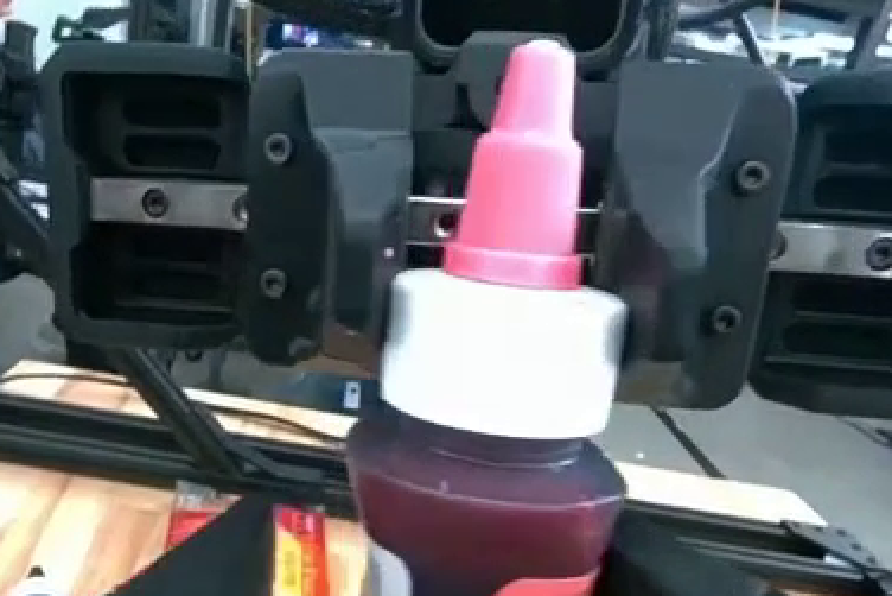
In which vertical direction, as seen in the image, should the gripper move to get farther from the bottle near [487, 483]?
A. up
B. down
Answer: B. down
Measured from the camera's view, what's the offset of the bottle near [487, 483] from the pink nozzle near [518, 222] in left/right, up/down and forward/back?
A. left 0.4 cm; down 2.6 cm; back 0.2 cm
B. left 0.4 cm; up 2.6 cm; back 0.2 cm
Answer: A. left 0.4 cm; down 2.6 cm; back 0.2 cm
